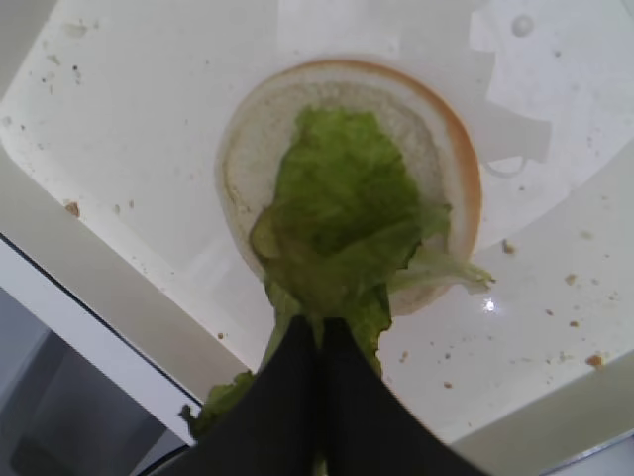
From this vantage point, how far off is the surface at (540, 311)?
Approx. 181 millimetres.
From this vantage point, how far off is the surface at (215, 95)?
Approx. 171 millimetres.
From this vantage point, how far off is the surface at (234, 269)?
Approx. 199 millimetres.
From this vantage point, how far off is the surface at (316, 100)?
Approx. 151 millimetres.
